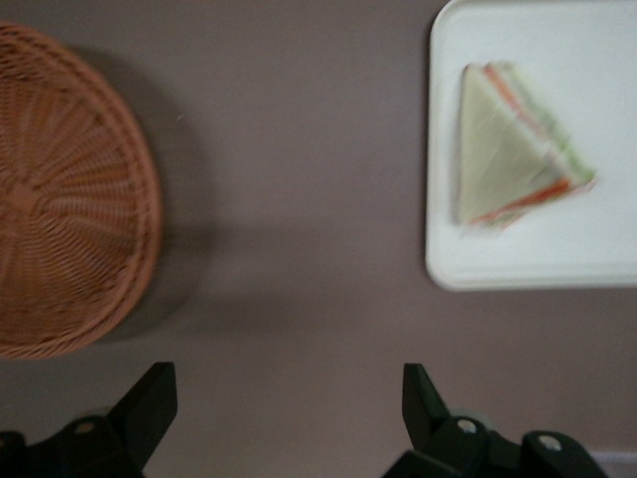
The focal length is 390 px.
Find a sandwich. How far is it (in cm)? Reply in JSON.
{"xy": [521, 163], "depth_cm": 33.8}
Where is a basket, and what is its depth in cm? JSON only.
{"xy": [81, 198], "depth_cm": 37.2}
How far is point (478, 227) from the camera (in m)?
0.37
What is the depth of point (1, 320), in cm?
37.9
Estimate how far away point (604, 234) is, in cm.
37.5
